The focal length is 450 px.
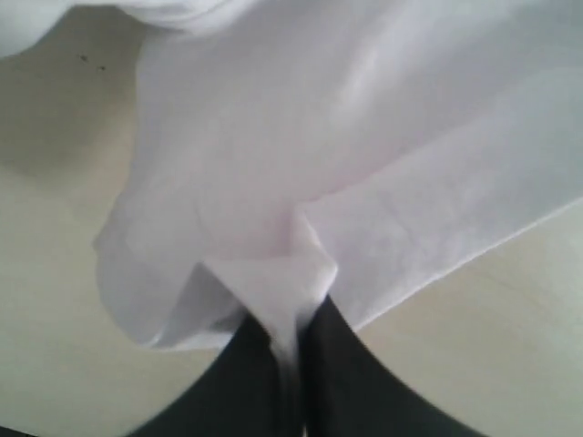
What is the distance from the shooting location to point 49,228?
18.1 centimetres

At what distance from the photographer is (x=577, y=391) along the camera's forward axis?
26.4 cm

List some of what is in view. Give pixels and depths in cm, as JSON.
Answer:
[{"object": "shirt", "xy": [273, 200], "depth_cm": 17.1}]

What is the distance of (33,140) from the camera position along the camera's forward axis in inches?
6.38

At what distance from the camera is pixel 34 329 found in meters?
0.209

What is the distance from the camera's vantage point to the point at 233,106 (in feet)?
0.511

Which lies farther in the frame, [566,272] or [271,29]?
[566,272]

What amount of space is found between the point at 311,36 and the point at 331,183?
0.181 ft

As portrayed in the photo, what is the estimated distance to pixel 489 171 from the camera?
0.178 m

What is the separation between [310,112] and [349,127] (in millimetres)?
16

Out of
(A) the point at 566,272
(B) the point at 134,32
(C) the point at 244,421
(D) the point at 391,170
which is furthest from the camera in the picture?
(A) the point at 566,272

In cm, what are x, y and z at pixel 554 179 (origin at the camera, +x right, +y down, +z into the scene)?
(10.5, -0.8, 18.0)

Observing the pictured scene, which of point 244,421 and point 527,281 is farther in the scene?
point 527,281

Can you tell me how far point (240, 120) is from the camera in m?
0.158

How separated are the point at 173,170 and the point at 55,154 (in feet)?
0.144

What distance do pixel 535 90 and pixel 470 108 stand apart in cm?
2.4

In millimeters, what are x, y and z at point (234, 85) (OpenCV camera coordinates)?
(-19, -39, 153)

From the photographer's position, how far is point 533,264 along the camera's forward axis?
21.2cm
